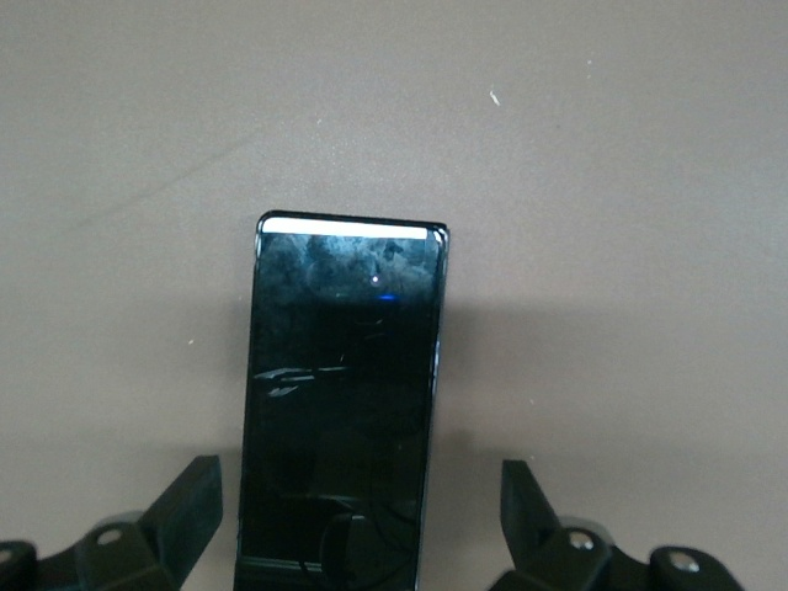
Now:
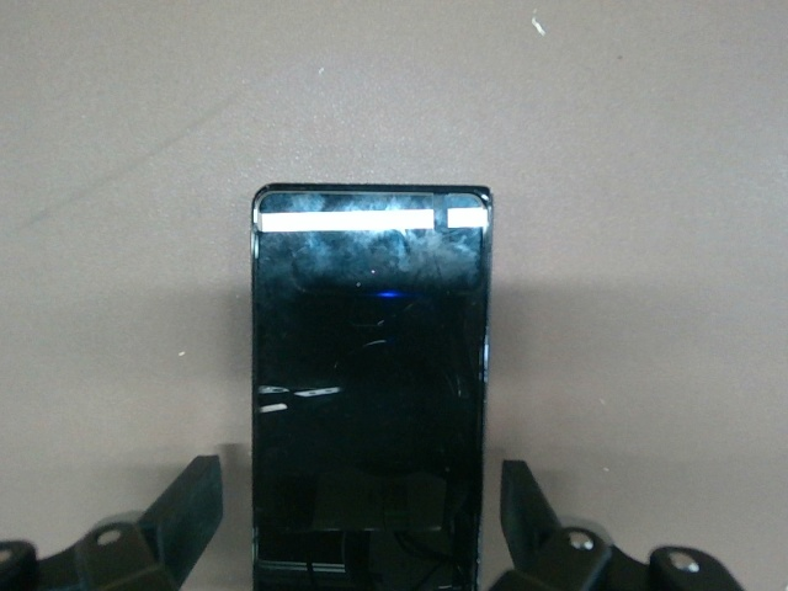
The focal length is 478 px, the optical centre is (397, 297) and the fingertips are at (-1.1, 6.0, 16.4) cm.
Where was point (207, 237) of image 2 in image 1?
[218, 248]
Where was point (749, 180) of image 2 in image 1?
[656, 230]
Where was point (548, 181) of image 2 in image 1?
[496, 221]
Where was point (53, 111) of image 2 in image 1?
[101, 139]
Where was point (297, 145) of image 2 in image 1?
[296, 179]
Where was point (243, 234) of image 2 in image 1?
[247, 248]
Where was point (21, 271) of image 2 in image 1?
[64, 267]
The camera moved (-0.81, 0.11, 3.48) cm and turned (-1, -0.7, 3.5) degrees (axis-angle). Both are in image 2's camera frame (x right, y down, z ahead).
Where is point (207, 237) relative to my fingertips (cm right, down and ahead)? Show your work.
Same point in image 1: (218, 248)
Lens distortion: small, but the parallax is too slight for a reliable depth
Estimated depth ≈ 14.8 cm
Right of the camera = (x − centre x) × depth / focal length = (207 − 397) × 14.8 / 478 = -5.9 cm
Down from the camera = (y − centre y) × depth / focal length = (237 − 297) × 14.8 / 478 = -1.9 cm
Offset = (right, down, depth) − fingertips = (-5.9, -1.9, 14.8) − (-1.1, 6.0, 16.4) = (-4.8, -7.9, -1.6) cm
Between the fingers? no
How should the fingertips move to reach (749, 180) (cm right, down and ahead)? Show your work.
Same point in image 1: (656, 230)
Lens distortion: small
With the camera's turn undone = (656, 230) rotated by (1, 0.7, -3.5) degrees = (659, 205)
Parallax in x = 659 − 749 = -90 px
Pixels from centre = 659 − 397 = 262 px
Depth = (focal length × move right − pixels from centre × move ahead) / parallax = (478 × (-0.81) − 262 × 3.48) / (-90) = (-387.18 − 911.76) / (-90) = -1298.94 / (-90) = 14.4 cm
Right of the camera = (x − centre x) × depth / focal length = (749 − 397) × 14.4 / 478 = 10.6 cm
Down from the camera = (y − centre y) × depth / focal length = (180 − 297) × 14.4 / 478 = -3.5 cm
Offset = (right, down, depth) − fingertips = (10.6, -3.5, 14.4) − (-1.1, 6.0, 16.4) = (11.7, -9.5, -2.0) cm
Between the fingers? no
